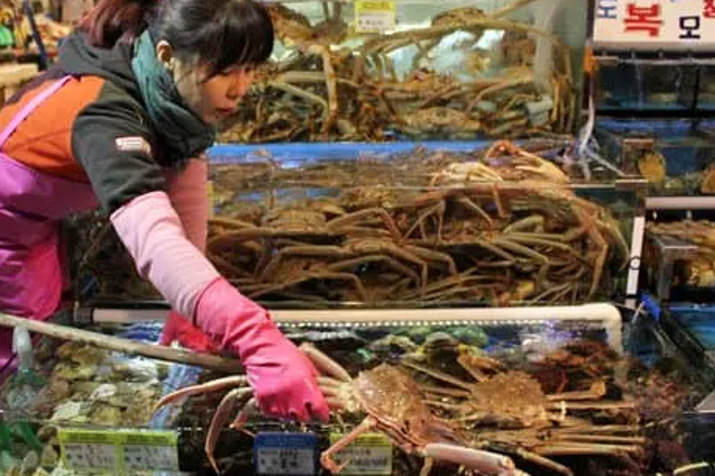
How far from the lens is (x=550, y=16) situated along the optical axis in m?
2.70

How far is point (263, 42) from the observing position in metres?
1.35

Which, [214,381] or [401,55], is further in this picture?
[401,55]

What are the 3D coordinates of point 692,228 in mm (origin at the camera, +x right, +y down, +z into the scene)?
(1182, -34, 2742)

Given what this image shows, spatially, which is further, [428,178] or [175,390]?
[428,178]

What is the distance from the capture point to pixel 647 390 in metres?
1.55

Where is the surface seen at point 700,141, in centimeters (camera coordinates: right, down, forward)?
(126, -36, 286)

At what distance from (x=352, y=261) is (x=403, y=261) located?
135 millimetres

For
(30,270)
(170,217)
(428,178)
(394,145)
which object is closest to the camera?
(170,217)

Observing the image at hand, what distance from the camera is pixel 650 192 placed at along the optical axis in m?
2.82

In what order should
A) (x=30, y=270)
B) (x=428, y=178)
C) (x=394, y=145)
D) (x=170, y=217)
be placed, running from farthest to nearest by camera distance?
(x=394, y=145) → (x=428, y=178) → (x=30, y=270) → (x=170, y=217)

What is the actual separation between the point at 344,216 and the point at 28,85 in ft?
2.74

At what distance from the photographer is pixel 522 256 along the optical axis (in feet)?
6.55

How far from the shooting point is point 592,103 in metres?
2.72

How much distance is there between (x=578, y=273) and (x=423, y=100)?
3.18ft

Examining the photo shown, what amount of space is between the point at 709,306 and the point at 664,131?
2.67 feet

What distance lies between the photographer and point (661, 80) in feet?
10.2

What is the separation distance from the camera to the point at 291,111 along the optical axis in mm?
2699

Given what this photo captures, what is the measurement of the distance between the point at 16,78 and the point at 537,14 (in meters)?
6.84

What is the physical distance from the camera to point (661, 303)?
234 cm

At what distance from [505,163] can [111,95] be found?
124cm

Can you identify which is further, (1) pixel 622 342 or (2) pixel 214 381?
(1) pixel 622 342

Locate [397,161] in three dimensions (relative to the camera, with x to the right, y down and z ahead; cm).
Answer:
(12, -24, 236)
